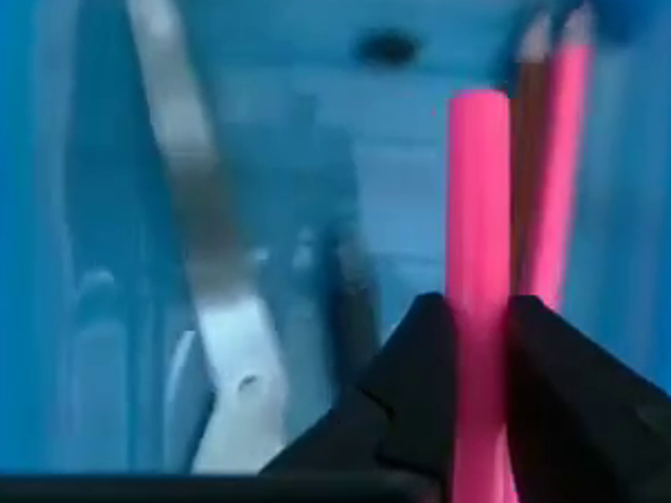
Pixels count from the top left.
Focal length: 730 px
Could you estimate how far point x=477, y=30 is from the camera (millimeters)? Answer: 150
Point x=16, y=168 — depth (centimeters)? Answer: 13.4
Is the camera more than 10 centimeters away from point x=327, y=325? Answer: Yes.
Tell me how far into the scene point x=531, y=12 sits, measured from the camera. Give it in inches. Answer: 6.0
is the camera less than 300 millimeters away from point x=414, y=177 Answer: Yes.
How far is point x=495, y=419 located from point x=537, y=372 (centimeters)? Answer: 1.6
